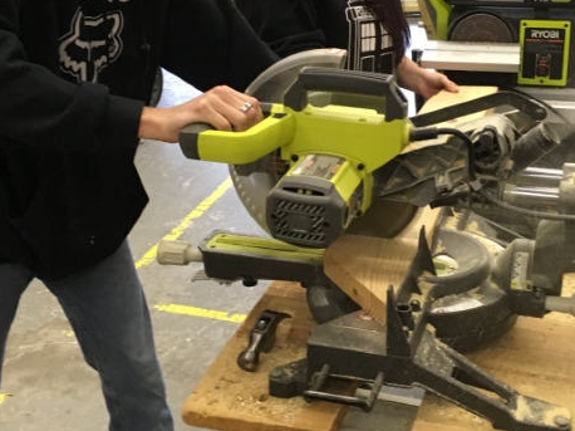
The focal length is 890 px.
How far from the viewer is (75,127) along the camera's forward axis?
1.03 m

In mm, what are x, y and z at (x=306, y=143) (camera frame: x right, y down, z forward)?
(23, -84, 1032)

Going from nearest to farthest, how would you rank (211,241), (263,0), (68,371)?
(211,241)
(263,0)
(68,371)

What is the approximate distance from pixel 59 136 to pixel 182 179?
2531 millimetres

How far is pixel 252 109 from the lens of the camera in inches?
40.1

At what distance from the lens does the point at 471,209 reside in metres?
1.17

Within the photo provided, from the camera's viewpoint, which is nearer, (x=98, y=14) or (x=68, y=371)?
(x=98, y=14)

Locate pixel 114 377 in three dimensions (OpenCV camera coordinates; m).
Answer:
(-0.28, 0.26, 1.47)

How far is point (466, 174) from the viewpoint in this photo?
3.42 feet

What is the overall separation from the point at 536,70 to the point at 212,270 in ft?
3.81

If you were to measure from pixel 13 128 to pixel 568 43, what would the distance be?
136 cm

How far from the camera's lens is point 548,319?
113cm

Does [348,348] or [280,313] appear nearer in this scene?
[348,348]

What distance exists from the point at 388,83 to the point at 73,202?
53 cm

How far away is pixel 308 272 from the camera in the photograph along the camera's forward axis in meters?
1.08

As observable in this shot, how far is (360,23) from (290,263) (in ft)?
2.72

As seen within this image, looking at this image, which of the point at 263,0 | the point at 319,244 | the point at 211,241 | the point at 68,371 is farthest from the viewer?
the point at 68,371

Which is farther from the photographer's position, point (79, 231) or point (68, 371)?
point (68, 371)

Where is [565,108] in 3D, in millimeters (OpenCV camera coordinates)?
(606, -232, 1898)

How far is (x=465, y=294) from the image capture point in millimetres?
1047

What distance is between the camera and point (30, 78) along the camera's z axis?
101cm

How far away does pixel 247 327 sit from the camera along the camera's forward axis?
115cm

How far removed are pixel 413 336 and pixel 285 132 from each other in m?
0.27
